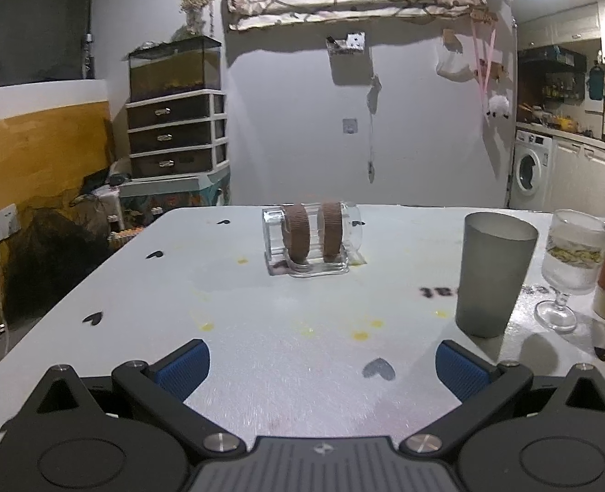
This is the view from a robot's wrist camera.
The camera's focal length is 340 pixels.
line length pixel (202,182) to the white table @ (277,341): 827 mm
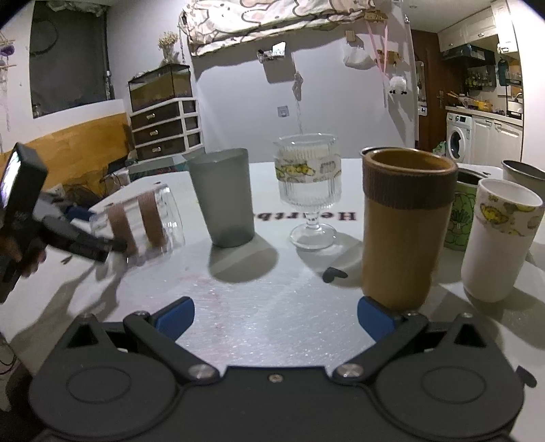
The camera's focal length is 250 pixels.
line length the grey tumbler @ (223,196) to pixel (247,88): 1078 mm
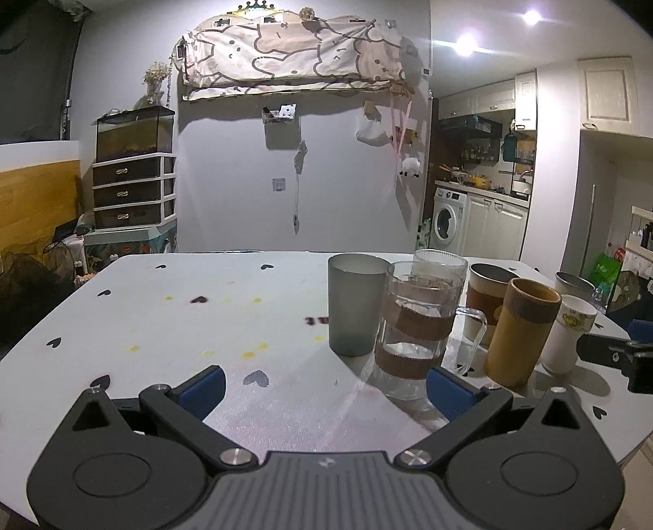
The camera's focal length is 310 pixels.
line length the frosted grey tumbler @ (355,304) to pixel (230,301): 237 mm
